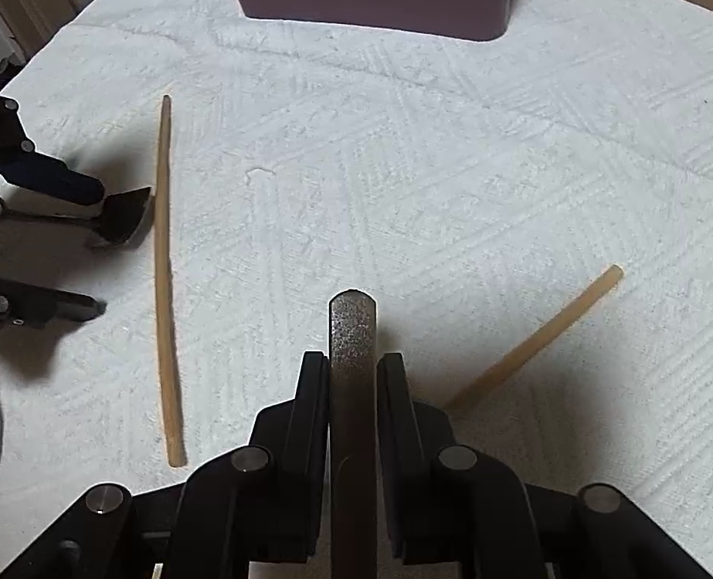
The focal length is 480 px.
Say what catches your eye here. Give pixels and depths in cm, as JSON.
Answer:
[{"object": "metal utensil handle", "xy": [353, 414], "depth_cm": 9.8}]

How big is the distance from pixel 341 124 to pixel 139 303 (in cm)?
12.5

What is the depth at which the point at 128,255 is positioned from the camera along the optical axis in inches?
8.02

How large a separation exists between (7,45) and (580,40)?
1.965 metres

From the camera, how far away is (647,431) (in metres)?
0.136

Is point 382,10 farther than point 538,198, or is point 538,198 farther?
point 382,10

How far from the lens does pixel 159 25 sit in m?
0.296

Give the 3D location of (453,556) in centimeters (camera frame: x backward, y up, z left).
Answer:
(-6.7, -4.3, -1.5)

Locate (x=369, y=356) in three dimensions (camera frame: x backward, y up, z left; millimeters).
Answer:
(-105, -15, -3)

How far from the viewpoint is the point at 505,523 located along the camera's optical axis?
2.39 inches

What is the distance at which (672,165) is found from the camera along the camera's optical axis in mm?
176

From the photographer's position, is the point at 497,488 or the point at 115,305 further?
the point at 115,305

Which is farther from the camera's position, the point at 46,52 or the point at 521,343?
the point at 46,52

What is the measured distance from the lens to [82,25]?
1.088 ft

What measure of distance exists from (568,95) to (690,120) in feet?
0.223

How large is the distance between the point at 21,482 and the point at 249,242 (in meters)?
0.155

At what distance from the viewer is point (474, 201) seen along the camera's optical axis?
18.7cm

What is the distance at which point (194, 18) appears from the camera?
0.290 metres
